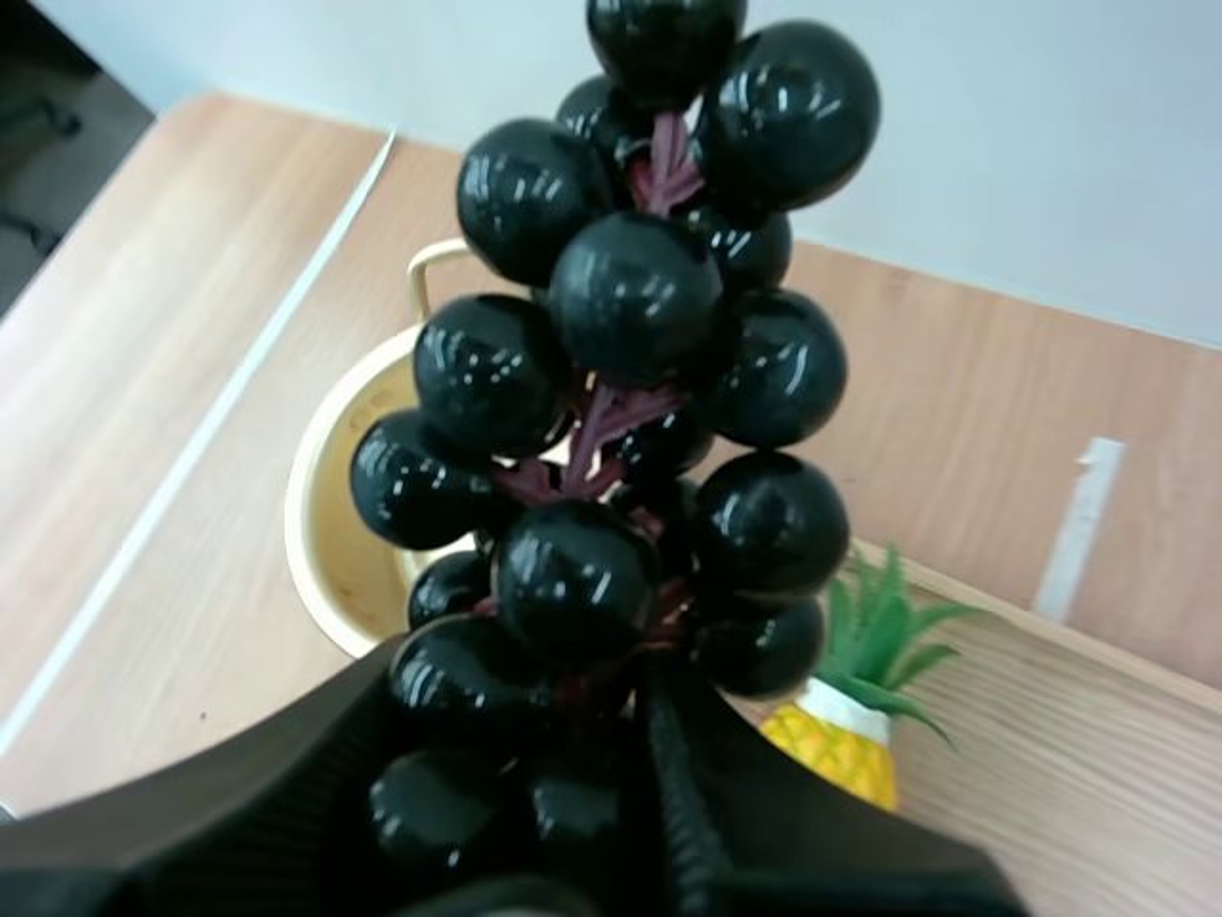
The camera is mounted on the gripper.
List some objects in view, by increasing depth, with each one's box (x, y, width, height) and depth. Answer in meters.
1. yellow toy pineapple: [762, 546, 214, 264], 0.253 m
2. wooden board: [0, 97, 1222, 818], 0.339 m

